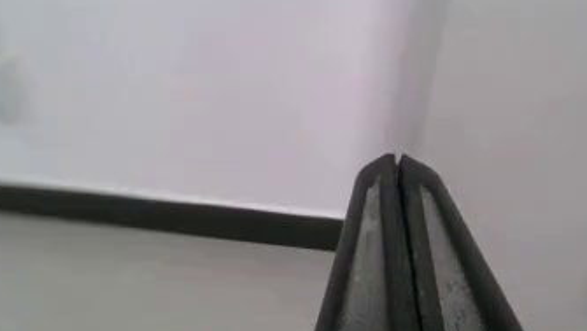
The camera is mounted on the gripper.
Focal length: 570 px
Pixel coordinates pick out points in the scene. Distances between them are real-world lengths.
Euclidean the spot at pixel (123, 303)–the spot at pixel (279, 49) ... 370 millimetres
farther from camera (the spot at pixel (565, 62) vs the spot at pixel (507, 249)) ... the spot at pixel (507, 249)
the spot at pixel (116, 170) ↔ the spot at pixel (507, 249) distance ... 490 millimetres
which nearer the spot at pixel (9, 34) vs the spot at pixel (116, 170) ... the spot at pixel (9, 34)
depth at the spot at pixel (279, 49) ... 615 millimetres
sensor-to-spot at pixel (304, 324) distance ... 704 millimetres
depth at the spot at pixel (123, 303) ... 723 millimetres
